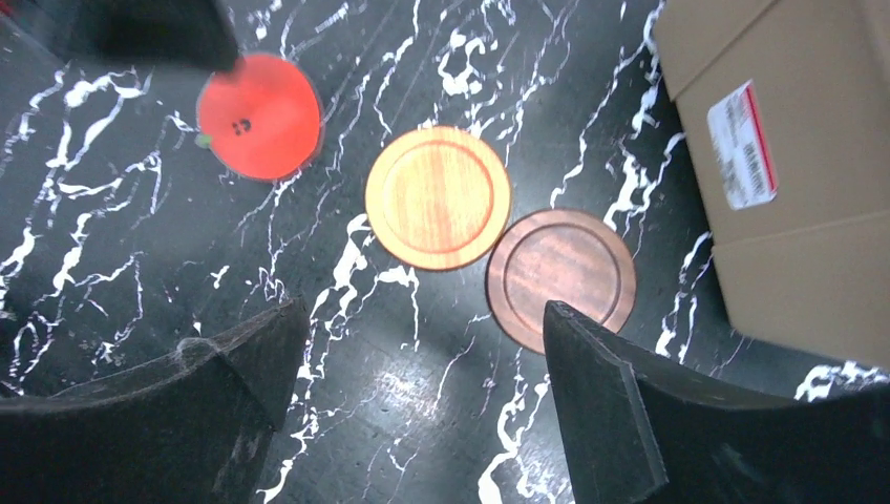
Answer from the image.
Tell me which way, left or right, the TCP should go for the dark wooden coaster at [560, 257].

right

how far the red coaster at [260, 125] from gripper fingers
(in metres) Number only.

0.210

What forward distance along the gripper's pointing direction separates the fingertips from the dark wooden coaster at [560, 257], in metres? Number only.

0.093

